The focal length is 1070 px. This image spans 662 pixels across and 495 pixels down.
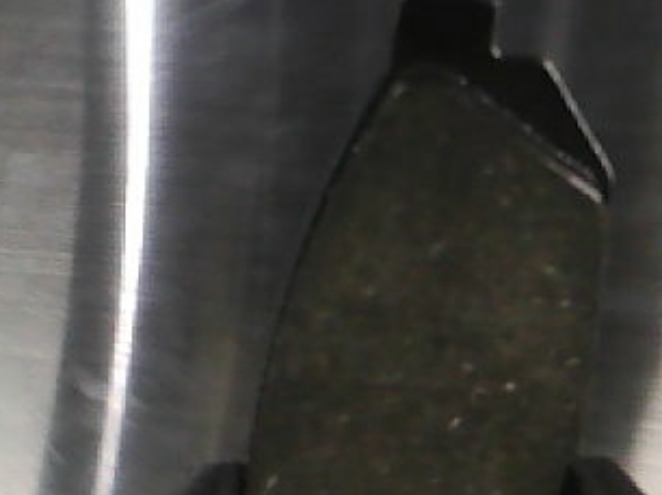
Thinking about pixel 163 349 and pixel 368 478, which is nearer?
pixel 368 478

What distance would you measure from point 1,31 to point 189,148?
4.2 centimetres

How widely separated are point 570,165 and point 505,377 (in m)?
0.02

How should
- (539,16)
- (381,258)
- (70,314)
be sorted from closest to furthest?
(381,258) < (539,16) < (70,314)

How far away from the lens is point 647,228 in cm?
19.2

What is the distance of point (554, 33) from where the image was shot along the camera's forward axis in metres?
0.19

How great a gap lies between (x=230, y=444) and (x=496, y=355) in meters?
0.11

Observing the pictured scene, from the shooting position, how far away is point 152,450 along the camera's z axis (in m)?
0.21

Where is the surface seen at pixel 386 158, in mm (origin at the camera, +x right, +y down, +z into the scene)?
(6, -9, 112)

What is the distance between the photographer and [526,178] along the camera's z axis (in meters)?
0.11

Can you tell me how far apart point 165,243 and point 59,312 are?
26 mm

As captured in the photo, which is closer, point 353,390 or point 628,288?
point 353,390

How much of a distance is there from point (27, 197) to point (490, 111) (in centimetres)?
12.5

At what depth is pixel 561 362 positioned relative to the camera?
4.46 inches

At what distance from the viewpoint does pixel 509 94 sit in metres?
0.11

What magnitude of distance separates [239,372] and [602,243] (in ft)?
0.36

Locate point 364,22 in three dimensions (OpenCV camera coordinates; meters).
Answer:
(0.006, -0.041, 0.197)

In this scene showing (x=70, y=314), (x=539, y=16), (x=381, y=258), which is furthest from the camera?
(x=70, y=314)

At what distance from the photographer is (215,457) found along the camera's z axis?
21.1 cm

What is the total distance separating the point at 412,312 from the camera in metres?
0.11

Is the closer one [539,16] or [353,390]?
[353,390]

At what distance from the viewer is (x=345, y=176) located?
0.11m

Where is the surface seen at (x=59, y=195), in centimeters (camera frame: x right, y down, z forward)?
(-5.2, -1.0, 21.0)
